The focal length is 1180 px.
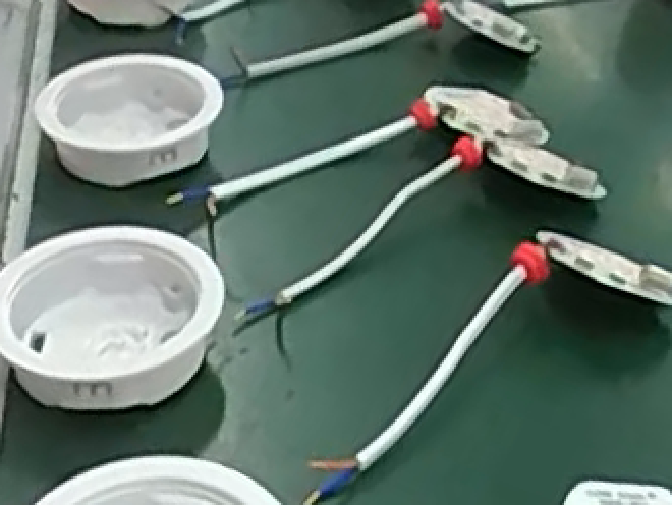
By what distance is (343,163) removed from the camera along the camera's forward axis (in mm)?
494

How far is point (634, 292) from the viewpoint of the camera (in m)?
0.402

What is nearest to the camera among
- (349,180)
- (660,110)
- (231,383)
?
(231,383)

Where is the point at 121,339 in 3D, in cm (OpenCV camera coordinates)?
(-6.9, 2.8, 37.9)

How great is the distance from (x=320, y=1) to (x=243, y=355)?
0.953 ft

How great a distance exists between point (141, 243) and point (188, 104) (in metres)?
0.114

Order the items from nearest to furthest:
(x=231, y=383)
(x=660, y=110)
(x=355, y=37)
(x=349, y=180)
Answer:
(x=231, y=383) < (x=349, y=180) < (x=355, y=37) < (x=660, y=110)

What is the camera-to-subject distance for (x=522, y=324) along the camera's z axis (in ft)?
1.304

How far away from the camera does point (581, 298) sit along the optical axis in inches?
15.94

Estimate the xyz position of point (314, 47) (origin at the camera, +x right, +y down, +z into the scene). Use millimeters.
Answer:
(-10, -101, 575)

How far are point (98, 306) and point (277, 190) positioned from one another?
0.380 ft

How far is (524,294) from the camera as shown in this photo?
15.90 inches

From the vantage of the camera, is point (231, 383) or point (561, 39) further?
point (561, 39)

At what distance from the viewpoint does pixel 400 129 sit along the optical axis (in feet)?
1.625

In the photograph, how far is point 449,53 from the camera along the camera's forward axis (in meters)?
0.588

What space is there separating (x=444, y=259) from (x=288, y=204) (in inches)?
3.24

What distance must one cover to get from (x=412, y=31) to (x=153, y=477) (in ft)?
1.104

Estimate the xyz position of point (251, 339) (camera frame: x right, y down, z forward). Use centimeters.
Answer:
(-2.8, 2.9, 39.1)

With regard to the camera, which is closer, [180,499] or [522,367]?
[180,499]

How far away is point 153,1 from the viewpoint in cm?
56.4

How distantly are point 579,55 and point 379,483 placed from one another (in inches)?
20.95

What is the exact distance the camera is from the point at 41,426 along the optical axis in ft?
1.155

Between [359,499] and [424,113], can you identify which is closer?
[359,499]
